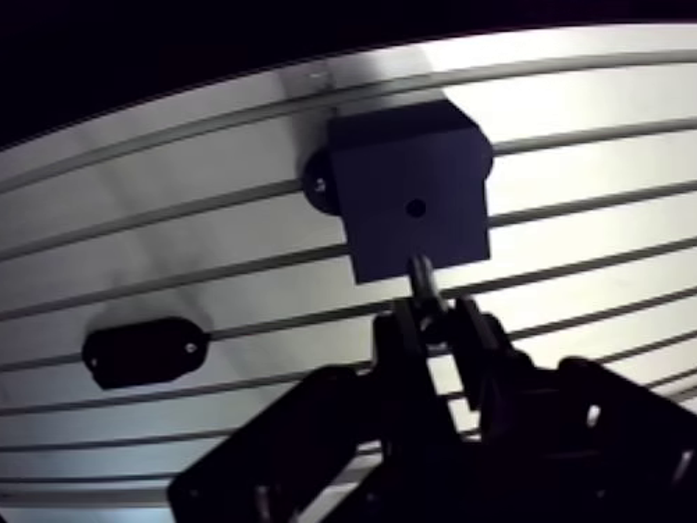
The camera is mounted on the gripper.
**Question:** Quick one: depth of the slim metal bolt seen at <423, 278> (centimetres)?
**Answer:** 19.8 cm

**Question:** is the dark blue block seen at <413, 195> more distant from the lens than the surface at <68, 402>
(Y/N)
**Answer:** N

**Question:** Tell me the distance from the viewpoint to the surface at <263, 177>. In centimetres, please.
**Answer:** 32.5 cm

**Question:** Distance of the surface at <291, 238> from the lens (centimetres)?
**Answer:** 34.6 cm

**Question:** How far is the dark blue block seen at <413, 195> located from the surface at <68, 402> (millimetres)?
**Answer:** 352 mm

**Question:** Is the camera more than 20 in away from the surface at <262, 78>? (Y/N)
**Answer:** N

